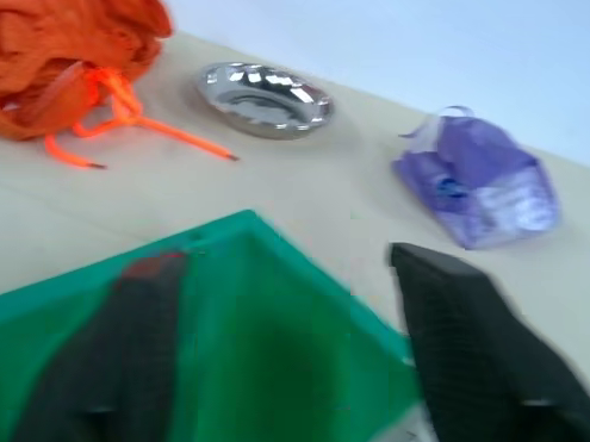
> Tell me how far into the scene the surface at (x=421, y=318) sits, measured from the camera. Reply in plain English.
The range from the camera to the surface at (x=421, y=318) is 8.6 cm.
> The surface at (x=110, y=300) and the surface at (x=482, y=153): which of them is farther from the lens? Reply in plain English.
Ranking the surface at (x=110, y=300) and the surface at (x=482, y=153) by depth, the farther comes out as the surface at (x=482, y=153).
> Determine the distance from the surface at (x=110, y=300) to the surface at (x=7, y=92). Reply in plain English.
A string stretched from the surface at (x=110, y=300) to the surface at (x=7, y=92) would measure 32.1 cm.
